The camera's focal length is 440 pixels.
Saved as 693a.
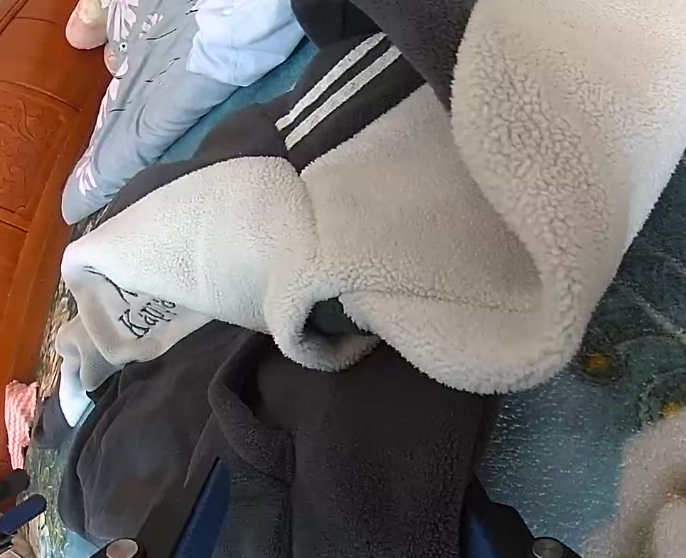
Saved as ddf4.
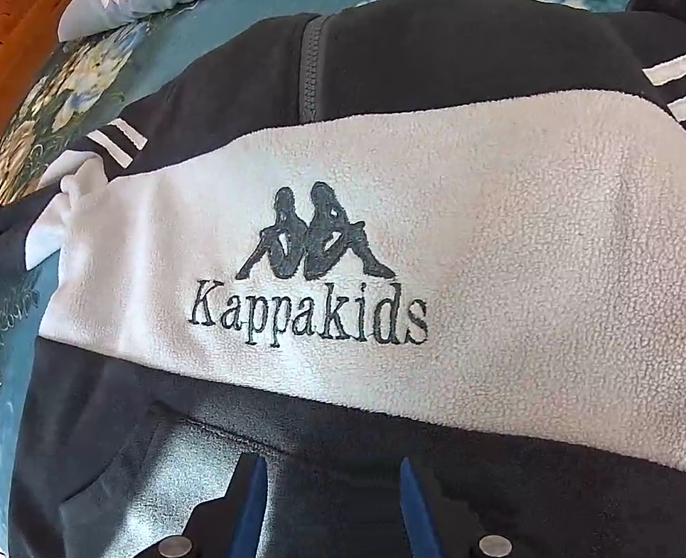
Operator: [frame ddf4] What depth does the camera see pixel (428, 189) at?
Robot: 162 millimeters.
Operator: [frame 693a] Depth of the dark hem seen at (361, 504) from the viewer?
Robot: 110 millimeters.
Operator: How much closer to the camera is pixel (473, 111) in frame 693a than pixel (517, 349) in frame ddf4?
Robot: 59 millimeters.
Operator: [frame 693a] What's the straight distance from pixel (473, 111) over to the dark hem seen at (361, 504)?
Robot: 102 millimeters.
